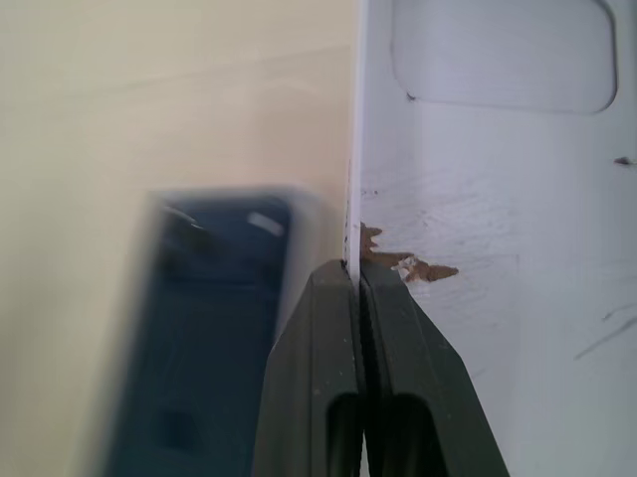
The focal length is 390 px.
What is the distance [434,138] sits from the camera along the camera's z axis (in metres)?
0.13

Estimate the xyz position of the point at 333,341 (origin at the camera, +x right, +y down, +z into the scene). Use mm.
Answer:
(3, 17, 64)

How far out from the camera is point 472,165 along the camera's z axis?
13.0 cm

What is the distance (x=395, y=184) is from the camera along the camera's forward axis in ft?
0.41

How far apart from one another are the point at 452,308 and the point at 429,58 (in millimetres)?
88

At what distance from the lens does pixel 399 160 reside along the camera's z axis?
0.13 meters

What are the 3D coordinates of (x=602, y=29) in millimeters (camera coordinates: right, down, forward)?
(110, -79, 148)

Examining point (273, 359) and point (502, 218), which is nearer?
point (273, 359)

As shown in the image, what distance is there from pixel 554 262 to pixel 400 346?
85mm

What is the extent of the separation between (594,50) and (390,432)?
0.16m

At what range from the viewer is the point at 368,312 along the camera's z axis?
7.0 cm

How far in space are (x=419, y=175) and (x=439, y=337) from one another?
0.07 m

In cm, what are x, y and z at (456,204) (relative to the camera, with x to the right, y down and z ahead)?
(4.6, -1.1, 12.7)

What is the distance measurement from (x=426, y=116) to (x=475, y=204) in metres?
0.03

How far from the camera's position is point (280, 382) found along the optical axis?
0.06 m

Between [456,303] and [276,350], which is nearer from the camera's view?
[276,350]

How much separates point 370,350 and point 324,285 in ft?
0.05

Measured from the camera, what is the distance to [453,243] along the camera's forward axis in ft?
0.40

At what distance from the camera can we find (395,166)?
0.13 meters

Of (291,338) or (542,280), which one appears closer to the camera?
(291,338)

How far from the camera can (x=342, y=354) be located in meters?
0.06
